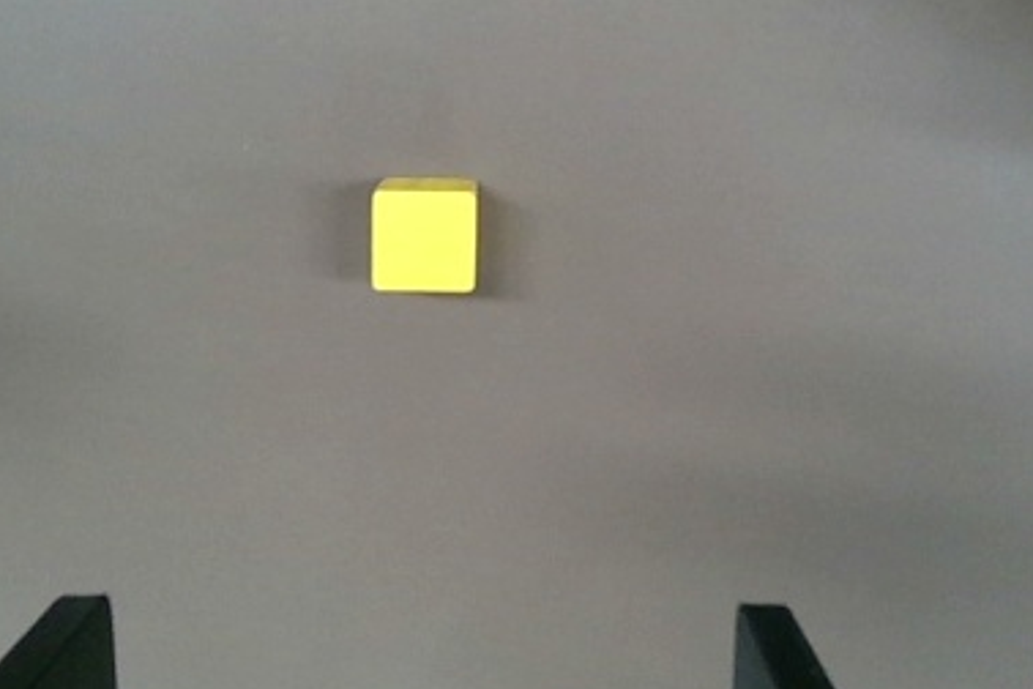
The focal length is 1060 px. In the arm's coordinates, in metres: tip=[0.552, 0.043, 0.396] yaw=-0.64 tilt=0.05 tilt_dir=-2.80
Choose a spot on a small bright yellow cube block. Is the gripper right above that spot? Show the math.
Small bright yellow cube block: at (422, 214)
Going straight down, the gripper lands at: (495, 241)
Error right in the picture: about -0.033 m
Error up in the picture: about 0.021 m
Picture right, in the arm's axes = (cos(yaw), sin(yaw)) = (cos(-0.64), sin(-0.64)) = (0.802, -0.597)
Picture up, in the arm's axes = (-sin(yaw), cos(yaw)) = (0.597, 0.802)
Move = error right * picture right + error up * picture up = -0.033 * (0.802, -0.597) + 0.021 * (0.597, 0.802) = (-0.014, 0.037) m
Target = tip + move = (0.552, 0.043) + (-0.014, 0.037) = (0.538, 0.080) m
Length of the move = sqrt((-0.014)^2 + 0.037^2) = 0.040 m
Lined up (within 0.02 m)? 0.040 >= 0.02, so no
